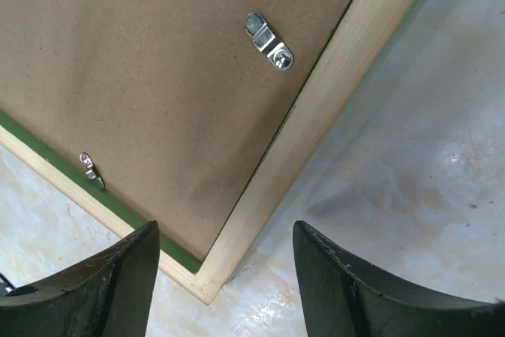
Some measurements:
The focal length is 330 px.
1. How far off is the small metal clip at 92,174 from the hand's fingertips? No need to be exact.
95 mm
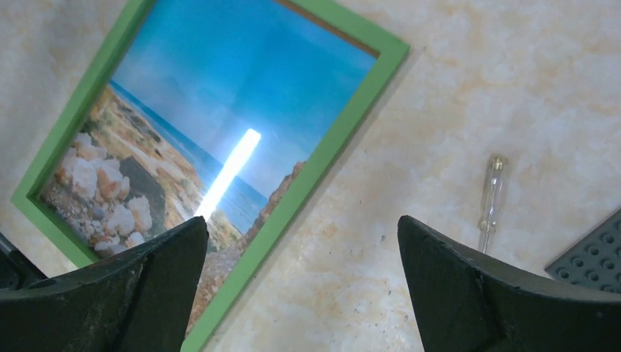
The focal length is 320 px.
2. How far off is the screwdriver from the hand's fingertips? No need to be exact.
252 mm
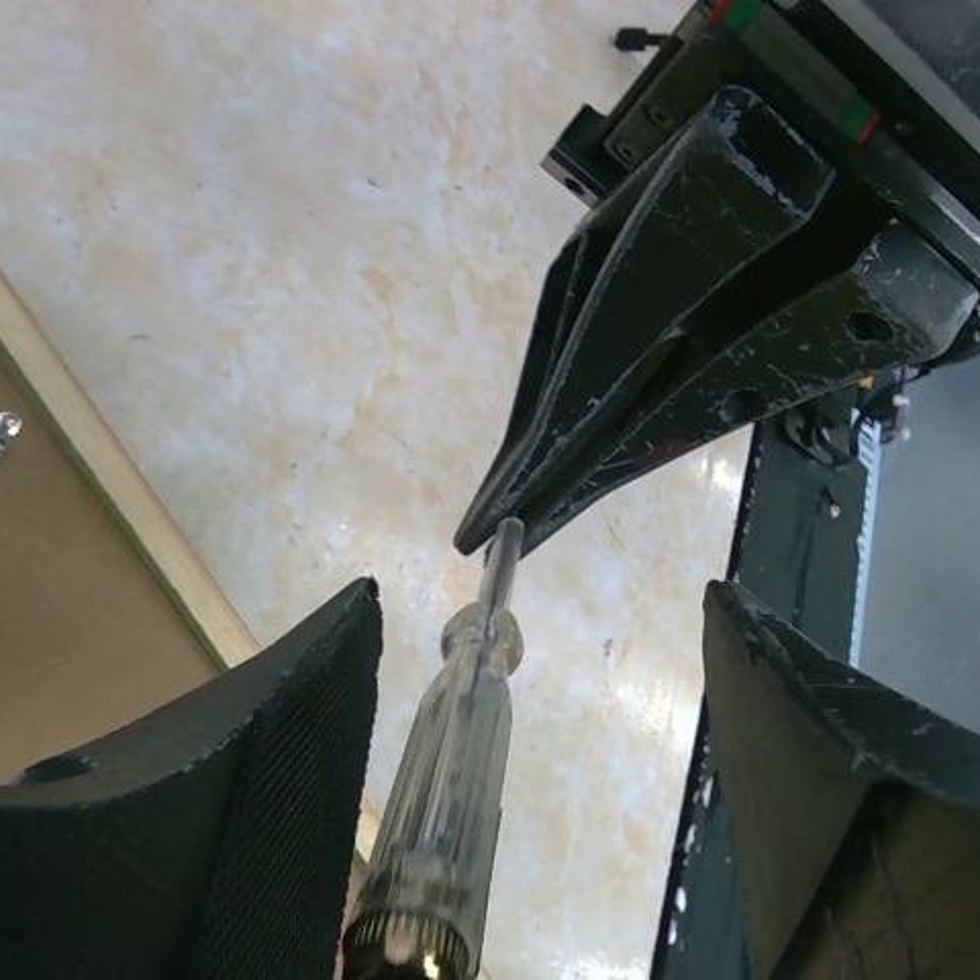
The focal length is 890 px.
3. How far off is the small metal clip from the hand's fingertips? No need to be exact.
272 mm
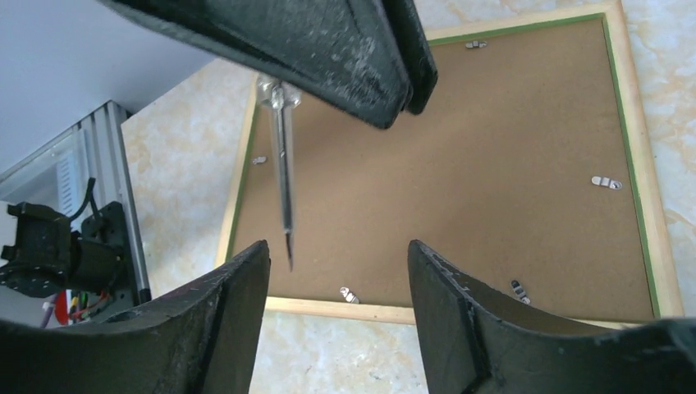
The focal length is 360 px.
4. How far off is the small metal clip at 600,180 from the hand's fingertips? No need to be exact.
290 mm
